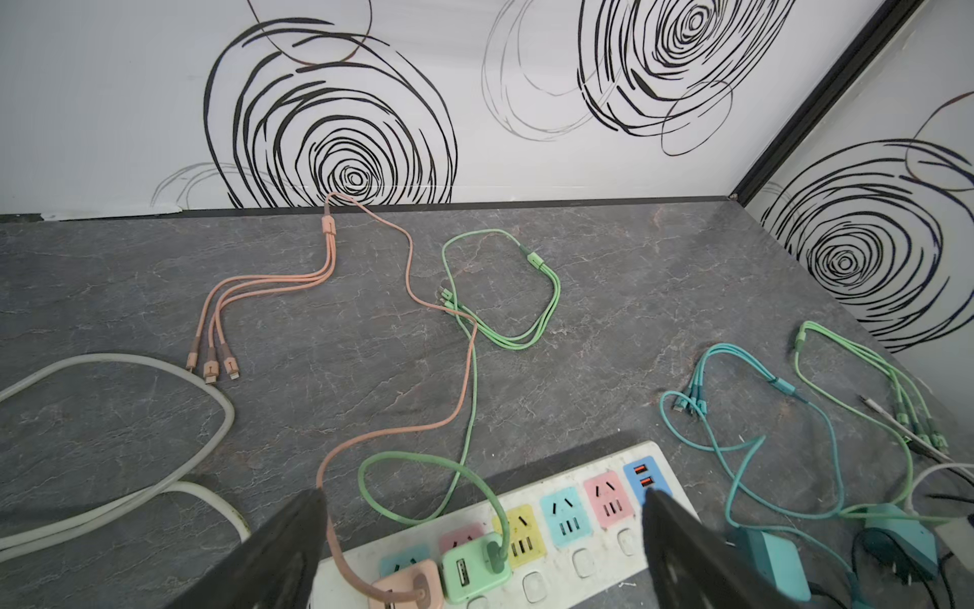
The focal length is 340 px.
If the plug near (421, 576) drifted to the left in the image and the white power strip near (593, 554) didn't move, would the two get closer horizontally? no
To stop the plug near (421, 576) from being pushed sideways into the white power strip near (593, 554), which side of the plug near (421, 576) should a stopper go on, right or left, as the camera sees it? right
